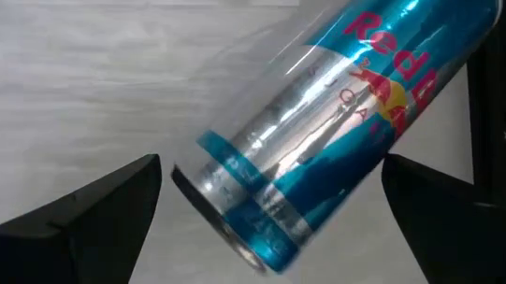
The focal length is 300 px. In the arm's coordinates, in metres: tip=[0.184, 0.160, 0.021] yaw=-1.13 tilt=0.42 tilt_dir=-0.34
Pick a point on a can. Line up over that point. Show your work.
Can: pixel (305, 134)
Where the gripper would land: (276, 166)
Error right in the picture ≈ 0.001 m
Error up in the picture ≈ 0.015 m
Picture right, in the arm's axes = (cos(yaw), sin(yaw)) = (cos(-1.13), sin(-1.13)) = (0.427, -0.904)
Picture up, in the arm's axes = (-sin(yaw), cos(yaw)) = (0.904, 0.427)
Move = error right × picture right + error up × picture up = 0.001 × (0.427, -0.904) + 0.015 × (0.904, 0.427) = (0.014, 0.006) m
Goal = tip + move = (0.184, 0.160) + (0.014, 0.006) = (0.198, 0.166) m
Distance to move = √(0.014² + 0.006²) = 0.015 m
Already lined up (within 0.02 m)? 0.015 < 0.02, so yes
